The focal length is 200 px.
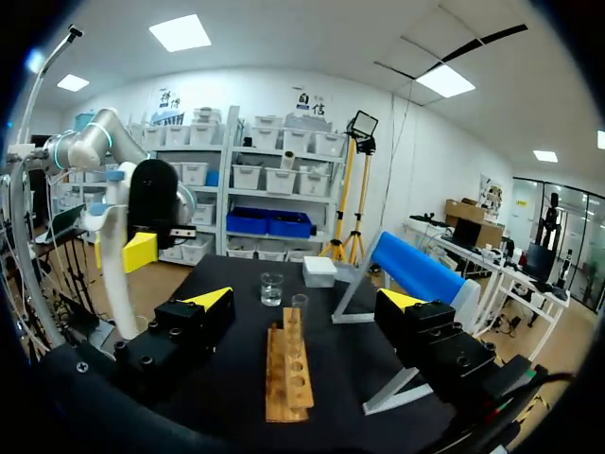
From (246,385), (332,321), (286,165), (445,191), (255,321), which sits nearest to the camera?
(246,385)

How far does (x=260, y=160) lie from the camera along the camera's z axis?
7.249ft

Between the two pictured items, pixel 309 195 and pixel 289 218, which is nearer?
pixel 309 195

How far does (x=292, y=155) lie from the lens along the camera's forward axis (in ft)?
5.609

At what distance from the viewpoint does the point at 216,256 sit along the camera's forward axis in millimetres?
795

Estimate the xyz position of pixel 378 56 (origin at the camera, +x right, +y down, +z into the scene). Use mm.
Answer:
(787, -1803, 1517)

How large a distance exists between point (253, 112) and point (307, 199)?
1.341 metres

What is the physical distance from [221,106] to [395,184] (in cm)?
259.6

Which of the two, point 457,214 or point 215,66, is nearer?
point 215,66

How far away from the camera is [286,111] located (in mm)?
2218

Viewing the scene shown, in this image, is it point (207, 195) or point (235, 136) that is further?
point (207, 195)

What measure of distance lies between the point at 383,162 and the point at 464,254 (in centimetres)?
163.2

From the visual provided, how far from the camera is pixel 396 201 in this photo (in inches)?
105.23

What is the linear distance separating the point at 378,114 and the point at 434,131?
1.103m

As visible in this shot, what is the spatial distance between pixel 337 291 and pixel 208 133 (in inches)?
76.44

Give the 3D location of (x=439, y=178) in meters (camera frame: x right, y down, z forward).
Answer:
(2.184, -0.707, 2.715)

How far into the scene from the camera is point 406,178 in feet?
8.611

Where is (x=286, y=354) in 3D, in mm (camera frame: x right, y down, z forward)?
(-33, 220, 277)

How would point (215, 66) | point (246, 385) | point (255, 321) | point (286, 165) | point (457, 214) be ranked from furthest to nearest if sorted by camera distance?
point (457, 214), point (215, 66), point (286, 165), point (255, 321), point (246, 385)

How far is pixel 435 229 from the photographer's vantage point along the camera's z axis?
1.894 m

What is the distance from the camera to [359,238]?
2.209 meters

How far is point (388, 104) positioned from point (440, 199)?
1.758 meters

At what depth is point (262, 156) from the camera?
2200mm
